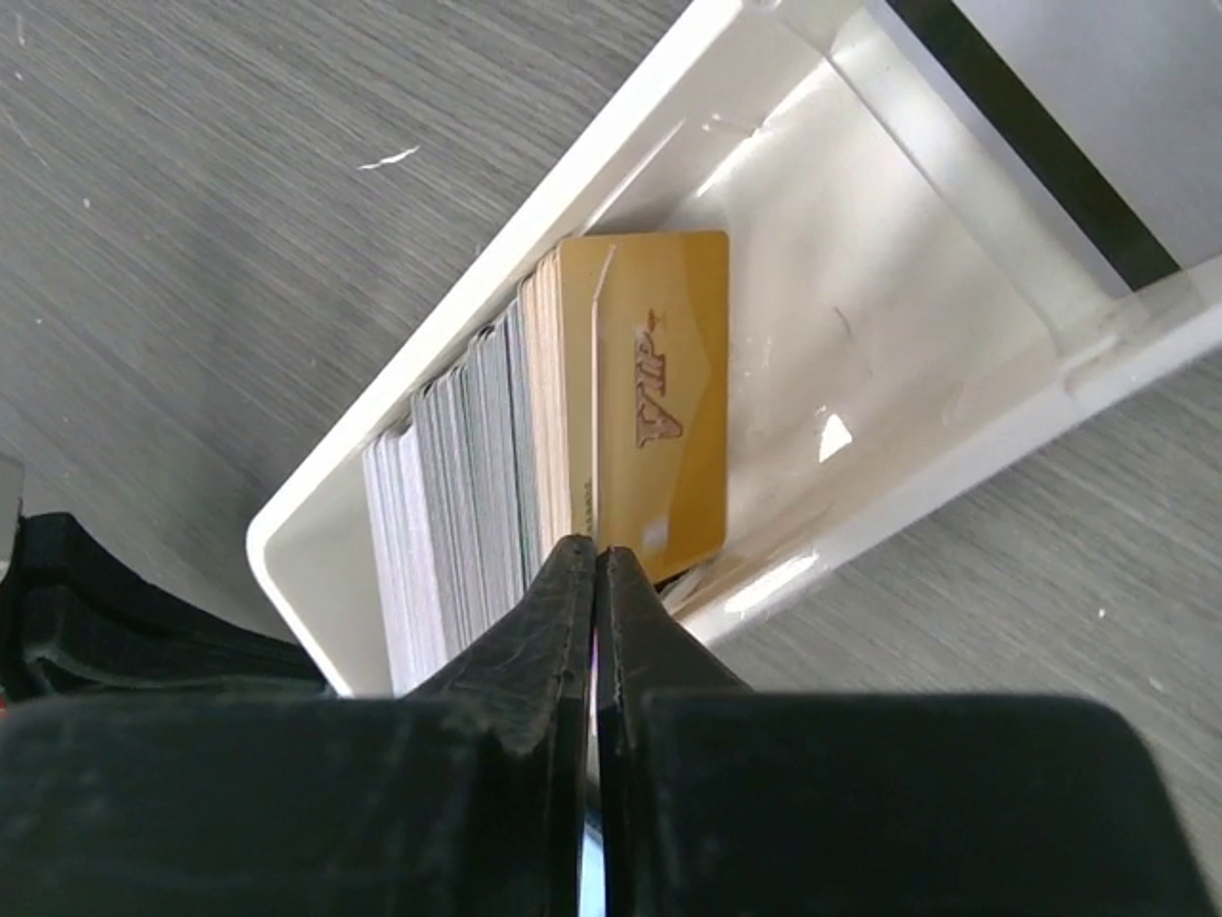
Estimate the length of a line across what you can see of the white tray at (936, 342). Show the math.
True span ~ 9.9 cm
Opposite edges: (653, 52), (920, 516)
Apparent span = sqrt((920 - 653)**2 + (516 - 52)**2) = 535 px
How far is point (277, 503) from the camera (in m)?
0.23
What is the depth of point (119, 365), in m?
0.35
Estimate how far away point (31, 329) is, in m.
0.37
